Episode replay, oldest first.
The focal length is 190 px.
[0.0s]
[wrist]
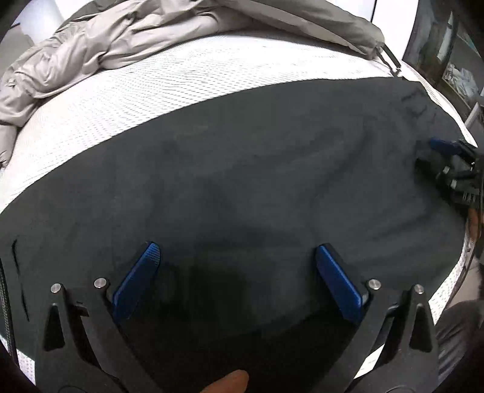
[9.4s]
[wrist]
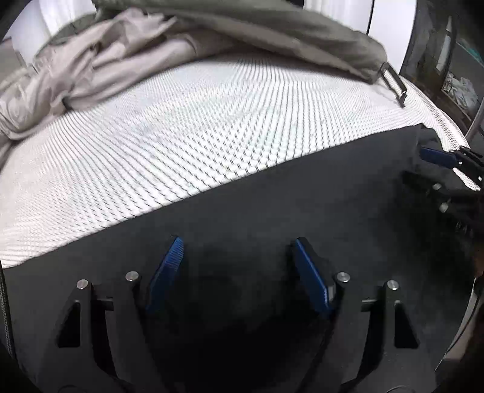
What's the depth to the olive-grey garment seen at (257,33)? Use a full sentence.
The depth of the olive-grey garment seen at (257,33) is 297 millimetres.
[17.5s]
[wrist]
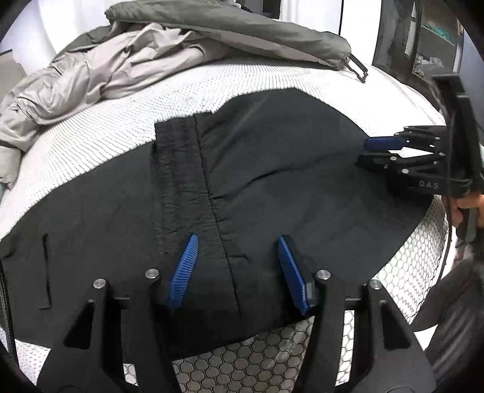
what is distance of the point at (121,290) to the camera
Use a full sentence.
The image puts the point at (121,290) at a depth of 68 millimetres.
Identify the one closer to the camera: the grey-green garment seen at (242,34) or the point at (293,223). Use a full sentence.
Of the two, the grey-green garment seen at (242,34) and the point at (293,223), the one nearest the camera is the point at (293,223).
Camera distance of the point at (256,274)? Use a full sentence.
Along the camera's viewing axis, the point at (256,274) is 123 millimetres out.
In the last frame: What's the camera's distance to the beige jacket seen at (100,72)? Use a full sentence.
Looking through the camera, the beige jacket seen at (100,72) is about 355 millimetres away.
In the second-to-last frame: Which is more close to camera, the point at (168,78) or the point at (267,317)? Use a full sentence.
Depth-wise, of the point at (168,78) and the point at (267,317), the nearer is the point at (267,317).
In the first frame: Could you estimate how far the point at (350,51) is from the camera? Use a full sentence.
From the lens, the point at (350,51) is about 402 millimetres away.
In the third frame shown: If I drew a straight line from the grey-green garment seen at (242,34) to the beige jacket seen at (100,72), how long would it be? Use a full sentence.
The straight-line distance between the grey-green garment seen at (242,34) and the beige jacket seen at (100,72) is 445 millimetres.
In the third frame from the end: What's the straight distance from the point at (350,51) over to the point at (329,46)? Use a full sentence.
Measured in 3D, the distance from the point at (350,51) to the point at (329,46) is 86 millimetres.
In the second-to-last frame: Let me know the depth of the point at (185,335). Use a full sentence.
The camera sees the point at (185,335) at a depth of 93 millimetres.
